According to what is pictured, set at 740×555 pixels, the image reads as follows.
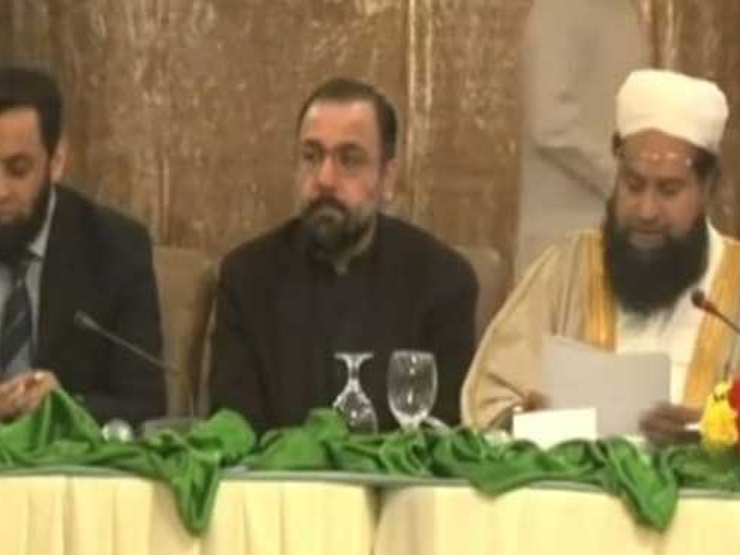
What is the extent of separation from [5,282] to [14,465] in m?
3.40

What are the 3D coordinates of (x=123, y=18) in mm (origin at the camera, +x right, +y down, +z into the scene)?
(-749, -788, 18331)

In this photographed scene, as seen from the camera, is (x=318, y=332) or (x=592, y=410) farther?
(x=318, y=332)

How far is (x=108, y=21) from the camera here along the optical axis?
60.1 feet

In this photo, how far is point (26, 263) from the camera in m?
12.6

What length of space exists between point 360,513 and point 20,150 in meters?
3.55

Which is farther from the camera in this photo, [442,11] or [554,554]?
[442,11]

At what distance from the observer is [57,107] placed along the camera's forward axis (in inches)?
507

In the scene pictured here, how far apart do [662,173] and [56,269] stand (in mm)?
1279

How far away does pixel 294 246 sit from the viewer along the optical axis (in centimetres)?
1288

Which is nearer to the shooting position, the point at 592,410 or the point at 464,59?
the point at 592,410

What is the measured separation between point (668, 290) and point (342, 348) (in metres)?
0.69

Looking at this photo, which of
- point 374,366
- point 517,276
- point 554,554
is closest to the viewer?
point 554,554

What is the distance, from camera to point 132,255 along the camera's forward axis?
12701 millimetres

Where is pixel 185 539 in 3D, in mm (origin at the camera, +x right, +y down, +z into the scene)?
(-281, 398, 9159)

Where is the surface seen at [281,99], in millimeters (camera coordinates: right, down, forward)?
(-268, -538, 18233)

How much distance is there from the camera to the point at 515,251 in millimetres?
15963

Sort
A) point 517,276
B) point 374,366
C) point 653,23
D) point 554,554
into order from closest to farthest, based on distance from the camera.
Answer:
1. point 554,554
2. point 374,366
3. point 517,276
4. point 653,23

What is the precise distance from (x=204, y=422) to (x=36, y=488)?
18.3 inches

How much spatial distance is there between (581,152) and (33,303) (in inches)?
108

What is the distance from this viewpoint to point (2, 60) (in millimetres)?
18048

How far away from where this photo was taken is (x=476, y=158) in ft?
59.5

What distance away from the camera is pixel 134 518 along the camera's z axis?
9180mm
